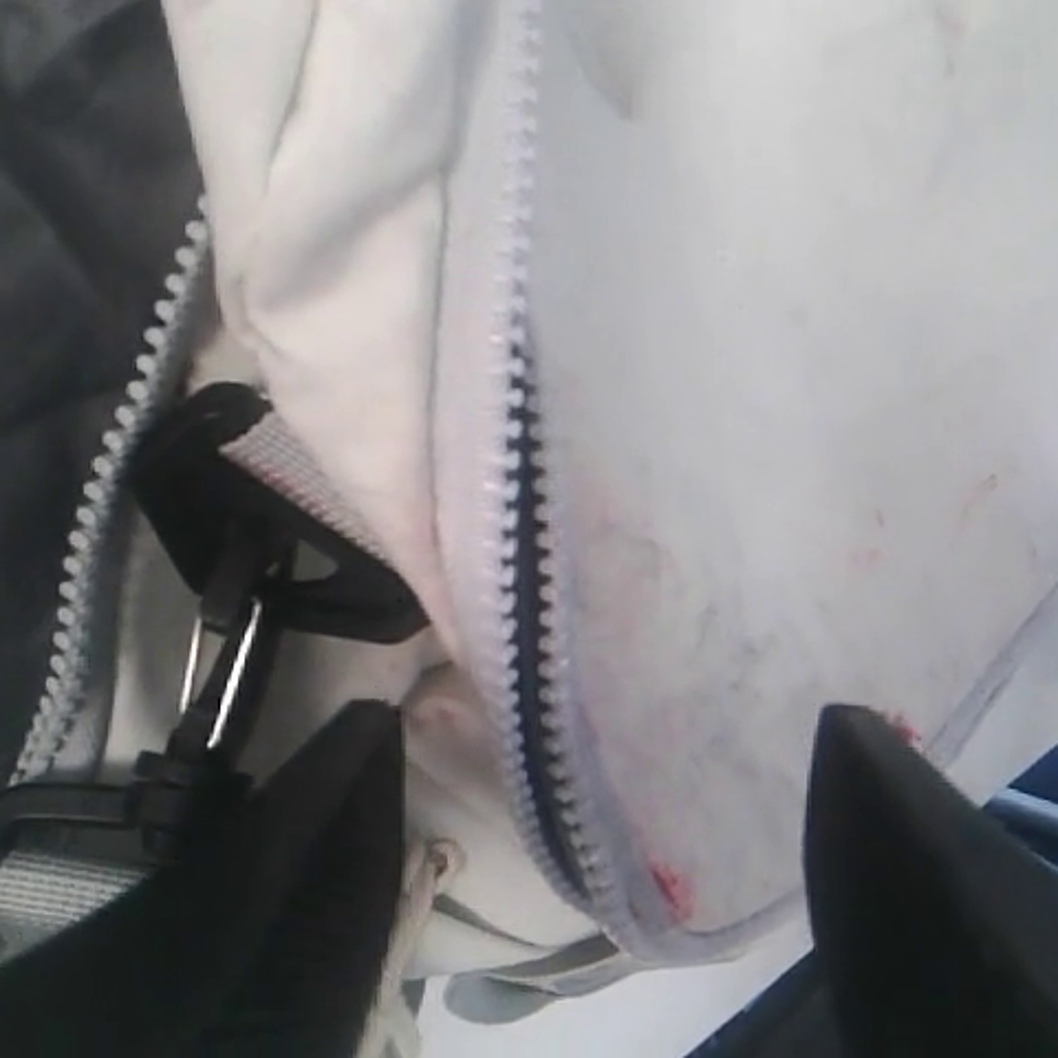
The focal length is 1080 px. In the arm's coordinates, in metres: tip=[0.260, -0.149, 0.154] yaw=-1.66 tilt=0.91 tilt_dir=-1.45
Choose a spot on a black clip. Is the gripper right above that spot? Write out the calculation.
Black clip: at (281, 521)
Spot straight below the gripper: (516, 730)
Gap right in the picture ~ -0.010 m
Gap up in the picture ~ 0.023 m
Picture right, in the arm's axes = (cos(yaw), sin(yaw)) = (cos(-1.66), sin(-1.66)) = (-0.089, -0.996)
Picture up, in the arm's axes = (-sin(yaw), cos(yaw)) = (0.996, -0.089)
Move = gap right * picture right + gap up * picture up = -0.010 * (-0.089, -0.996) + 0.023 * (0.996, -0.089) = (0.024, 0.008) m
New position = tip + move = (0.260, -0.149) + (0.024, 0.008) = (0.284, -0.141) m
Length of the move = sqrt(0.024**2 + 0.008**2) = 0.025 m
Lined up (within 0.02 m)? 0.025 >= 0.02, so no
